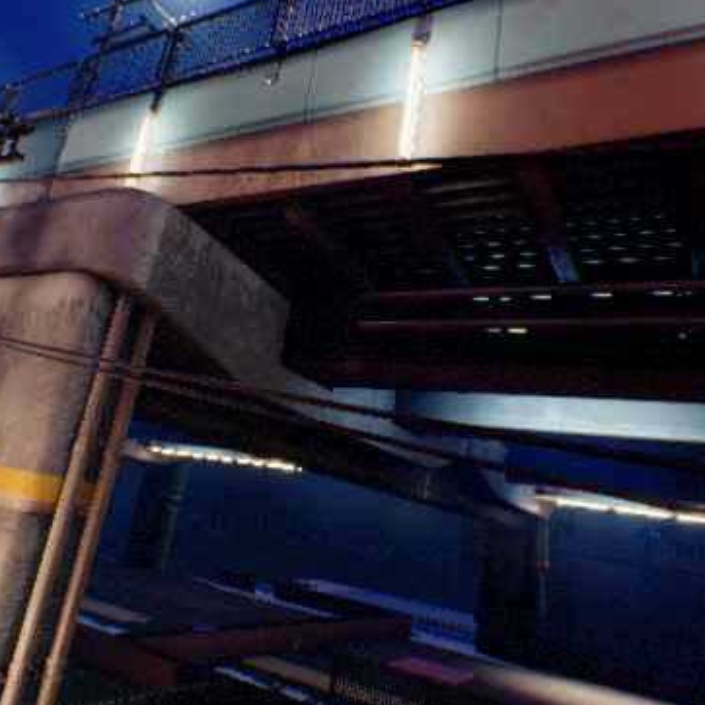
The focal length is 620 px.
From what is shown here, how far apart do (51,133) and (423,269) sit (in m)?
8.00

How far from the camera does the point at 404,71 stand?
26.6ft

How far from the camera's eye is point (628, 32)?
679 cm

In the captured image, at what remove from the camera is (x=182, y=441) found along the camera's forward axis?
113ft

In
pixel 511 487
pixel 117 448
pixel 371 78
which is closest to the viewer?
pixel 371 78

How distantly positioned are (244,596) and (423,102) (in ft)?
118

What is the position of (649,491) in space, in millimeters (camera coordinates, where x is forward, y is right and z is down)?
(23712, 10545, 4790)

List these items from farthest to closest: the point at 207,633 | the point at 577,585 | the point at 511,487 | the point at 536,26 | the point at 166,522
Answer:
the point at 166,522 > the point at 577,585 > the point at 511,487 > the point at 207,633 > the point at 536,26

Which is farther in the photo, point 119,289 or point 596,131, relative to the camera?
point 119,289

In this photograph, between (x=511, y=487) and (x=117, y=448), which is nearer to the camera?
(x=117, y=448)

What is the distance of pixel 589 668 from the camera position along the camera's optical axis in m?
32.3

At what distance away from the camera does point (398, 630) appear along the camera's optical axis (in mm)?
35476

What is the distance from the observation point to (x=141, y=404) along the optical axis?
10.8 m

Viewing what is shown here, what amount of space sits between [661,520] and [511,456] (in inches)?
847

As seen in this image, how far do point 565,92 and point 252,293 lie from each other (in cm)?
627

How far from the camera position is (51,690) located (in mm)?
8195

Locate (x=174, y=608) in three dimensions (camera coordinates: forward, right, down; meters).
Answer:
(30.25, -8.41, 11.73)

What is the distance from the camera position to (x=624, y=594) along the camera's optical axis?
4196 centimetres

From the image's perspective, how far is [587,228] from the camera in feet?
29.0

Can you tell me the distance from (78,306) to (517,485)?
75.2 feet

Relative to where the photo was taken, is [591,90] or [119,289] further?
[119,289]

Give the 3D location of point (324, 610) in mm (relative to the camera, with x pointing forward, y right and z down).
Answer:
(38881, -1808, 14949)

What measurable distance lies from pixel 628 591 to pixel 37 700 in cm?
4087
